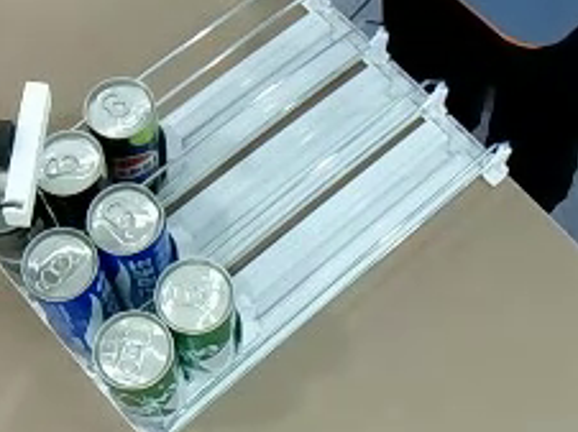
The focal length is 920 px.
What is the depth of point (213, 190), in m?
0.76
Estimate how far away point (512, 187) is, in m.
0.78
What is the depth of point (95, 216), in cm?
59.6
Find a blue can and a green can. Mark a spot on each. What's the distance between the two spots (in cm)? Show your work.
Blue can: at (131, 239), depth ≈ 59.3 cm
Green can: at (195, 290), depth ≈ 58.8 cm
Gap across the image ≈ 5.5 cm
Depth gap = 59.3 − 58.8 = 0.5 cm
Straight-line distance = √(gap across the image² + depth gap²) = √(5.5² + 0.5²) = 5.5 cm
